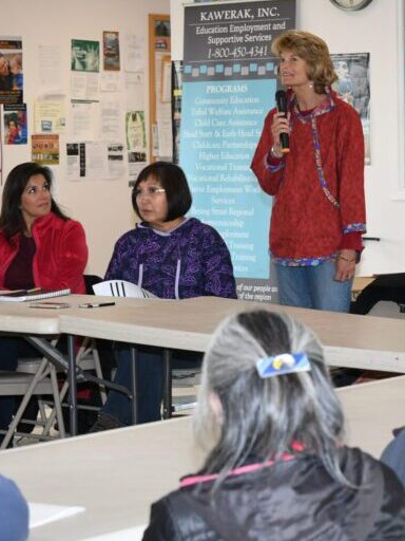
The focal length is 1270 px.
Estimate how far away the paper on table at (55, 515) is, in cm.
213.7
